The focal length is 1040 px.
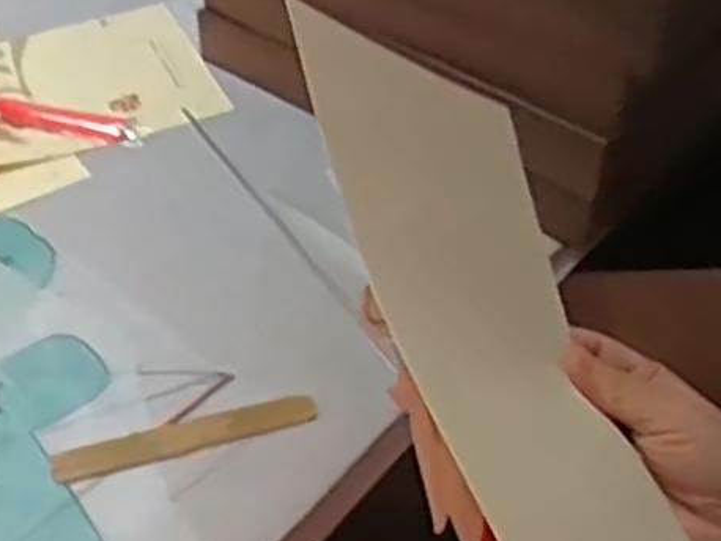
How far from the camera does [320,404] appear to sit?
1.878 feet

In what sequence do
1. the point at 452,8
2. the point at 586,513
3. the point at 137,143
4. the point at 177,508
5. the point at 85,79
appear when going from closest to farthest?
the point at 586,513 → the point at 177,508 → the point at 452,8 → the point at 137,143 → the point at 85,79

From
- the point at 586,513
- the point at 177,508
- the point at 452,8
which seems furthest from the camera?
the point at 452,8

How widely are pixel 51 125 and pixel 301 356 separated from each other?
0.304 meters

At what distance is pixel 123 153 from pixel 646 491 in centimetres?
46.0

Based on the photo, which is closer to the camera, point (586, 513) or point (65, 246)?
point (586, 513)

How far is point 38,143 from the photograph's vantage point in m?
0.750

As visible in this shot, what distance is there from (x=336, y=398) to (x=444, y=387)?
0.116m

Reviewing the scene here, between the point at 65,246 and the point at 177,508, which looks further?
the point at 65,246

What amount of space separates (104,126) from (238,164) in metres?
0.112

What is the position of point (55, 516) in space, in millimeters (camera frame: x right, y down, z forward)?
(-159, 128, 526)

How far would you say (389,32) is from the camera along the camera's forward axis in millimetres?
709

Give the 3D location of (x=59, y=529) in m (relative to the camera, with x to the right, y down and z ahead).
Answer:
(-0.155, 0.134, 0.521)

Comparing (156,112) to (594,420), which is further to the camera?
(156,112)

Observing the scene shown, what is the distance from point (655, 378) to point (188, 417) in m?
0.262

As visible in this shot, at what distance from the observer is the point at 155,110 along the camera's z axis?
0.796 metres

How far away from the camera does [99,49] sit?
848 mm

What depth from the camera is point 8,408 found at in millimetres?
577

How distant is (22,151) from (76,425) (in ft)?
0.852

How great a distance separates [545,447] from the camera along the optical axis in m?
0.453

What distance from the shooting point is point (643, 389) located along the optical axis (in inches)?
17.40

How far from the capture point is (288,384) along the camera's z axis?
58.7cm

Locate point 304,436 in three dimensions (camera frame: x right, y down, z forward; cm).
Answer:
(-3.0, 9.0, 56.0)
